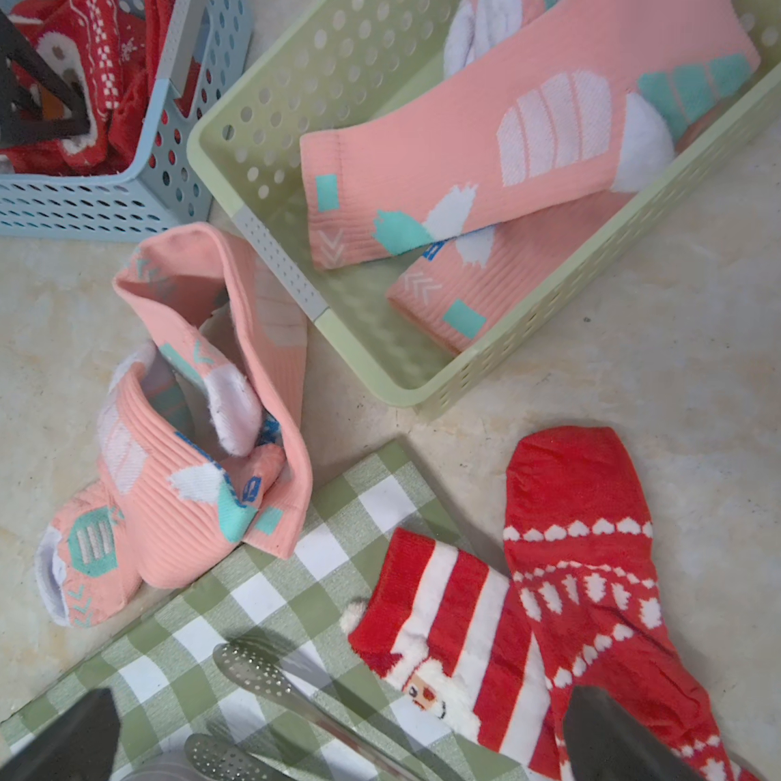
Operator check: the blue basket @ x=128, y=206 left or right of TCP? Left.
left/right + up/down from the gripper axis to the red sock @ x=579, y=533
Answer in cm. 11.7 cm right, 5.7 cm down.
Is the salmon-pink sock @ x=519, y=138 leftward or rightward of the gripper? Right.
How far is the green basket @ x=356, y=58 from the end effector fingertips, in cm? 33.0 cm.
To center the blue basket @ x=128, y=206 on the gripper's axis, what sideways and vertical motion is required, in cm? 14.9 cm left, 7.9 cm up.
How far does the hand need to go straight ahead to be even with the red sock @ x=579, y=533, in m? 0.126 m.
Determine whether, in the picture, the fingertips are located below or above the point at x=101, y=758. Above.
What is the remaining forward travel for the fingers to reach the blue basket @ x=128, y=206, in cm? 27.7 cm.
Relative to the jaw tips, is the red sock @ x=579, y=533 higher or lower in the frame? Higher.
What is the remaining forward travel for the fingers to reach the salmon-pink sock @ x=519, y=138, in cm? 22.7 cm.
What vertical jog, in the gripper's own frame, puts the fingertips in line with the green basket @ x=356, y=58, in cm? 15.6 cm up.
